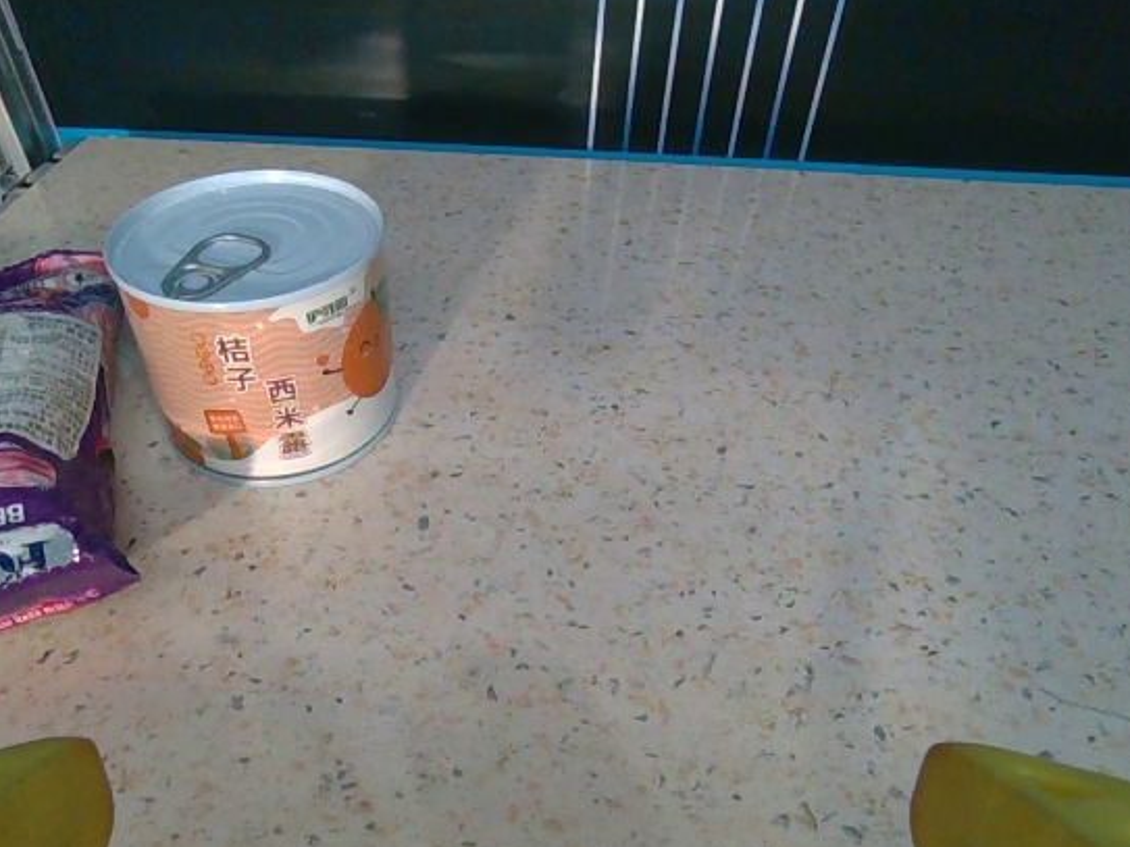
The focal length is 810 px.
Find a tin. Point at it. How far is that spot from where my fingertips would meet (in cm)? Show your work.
Where the fingertips would meet: at (506, 787), depth ≈ 9.3 cm
Tin: at (248, 273), depth ≈ 21.2 cm
Ahead = object depth - fingertip depth = 21.2 - 9.3 = 11.9 cm
Right of the fingertips ≈ -6.6 cm
Down from the fingertips ≈ -9.1 cm
Total distance = √(ahead² + right² + down²) = √(11.9² + (-6.6)² + (-9.1)²) = 16.4 cm
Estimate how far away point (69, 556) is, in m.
0.191
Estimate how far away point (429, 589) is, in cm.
21.5
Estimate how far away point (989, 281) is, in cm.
32.0
